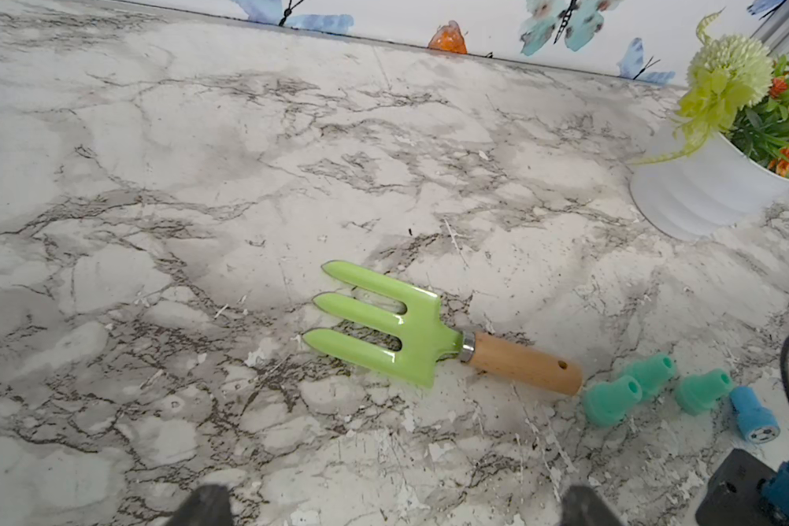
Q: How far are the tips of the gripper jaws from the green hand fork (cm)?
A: Roughly 27 centimetres.
